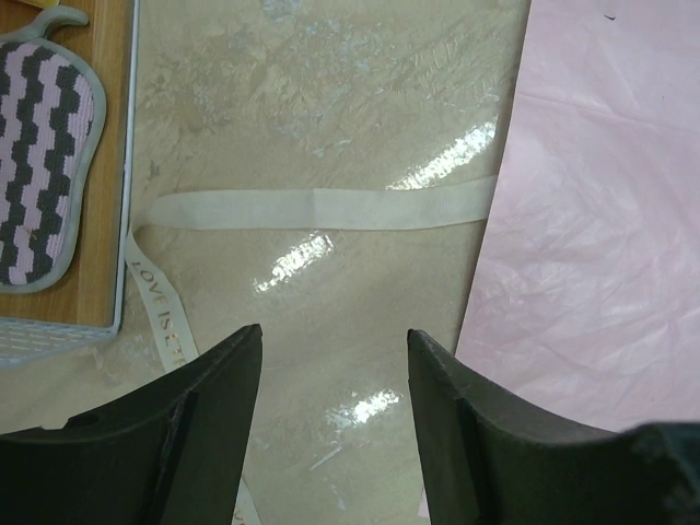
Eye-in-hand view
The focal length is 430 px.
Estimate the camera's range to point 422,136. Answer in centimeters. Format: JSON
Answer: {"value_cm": 26.5}
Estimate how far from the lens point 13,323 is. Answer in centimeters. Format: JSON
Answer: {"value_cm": 27.4}
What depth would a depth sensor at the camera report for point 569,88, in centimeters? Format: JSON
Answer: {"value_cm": 25.3}
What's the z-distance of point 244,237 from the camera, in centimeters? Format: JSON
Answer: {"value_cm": 27.6}
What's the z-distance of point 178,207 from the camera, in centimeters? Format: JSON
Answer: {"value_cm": 27.4}
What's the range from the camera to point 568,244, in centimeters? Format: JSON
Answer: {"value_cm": 25.7}
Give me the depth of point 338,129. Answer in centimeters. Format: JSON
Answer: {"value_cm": 26.9}
